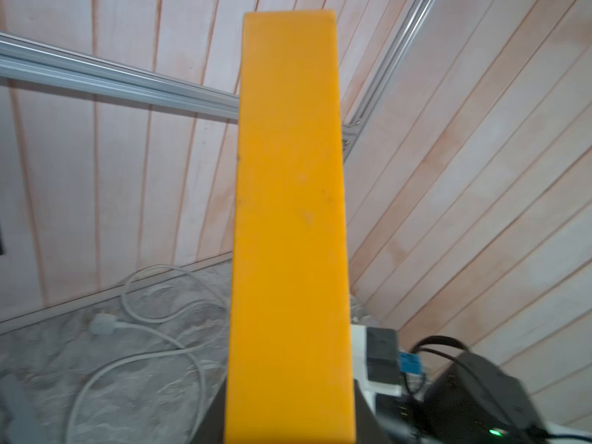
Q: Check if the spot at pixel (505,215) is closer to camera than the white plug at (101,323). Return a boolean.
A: False
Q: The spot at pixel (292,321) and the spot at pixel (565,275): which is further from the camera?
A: The spot at pixel (565,275)
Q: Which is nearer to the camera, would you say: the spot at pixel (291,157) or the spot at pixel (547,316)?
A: The spot at pixel (291,157)
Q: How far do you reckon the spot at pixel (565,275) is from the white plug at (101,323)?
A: 35.9 inches
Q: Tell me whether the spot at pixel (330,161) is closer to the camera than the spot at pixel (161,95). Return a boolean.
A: True
